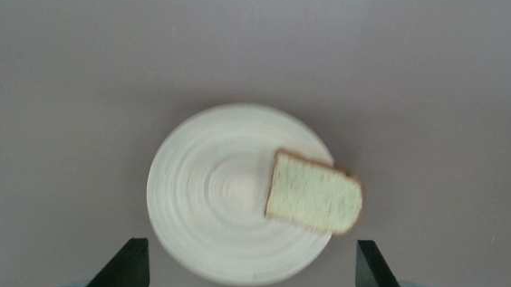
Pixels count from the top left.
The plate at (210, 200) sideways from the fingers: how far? Something like 98 mm to the left.
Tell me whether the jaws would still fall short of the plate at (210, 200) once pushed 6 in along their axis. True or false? True.
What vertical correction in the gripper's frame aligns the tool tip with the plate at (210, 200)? Move 115 mm down.
